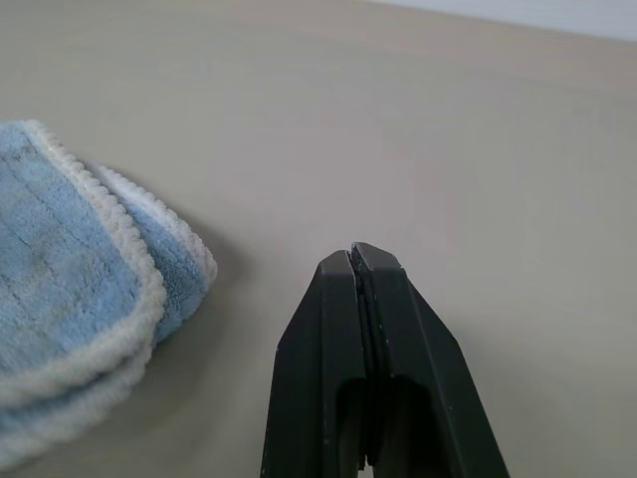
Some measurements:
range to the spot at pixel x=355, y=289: 7 centimetres
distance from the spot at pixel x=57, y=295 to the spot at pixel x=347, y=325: 11 centimetres
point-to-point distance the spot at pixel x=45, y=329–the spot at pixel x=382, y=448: 10 centimetres
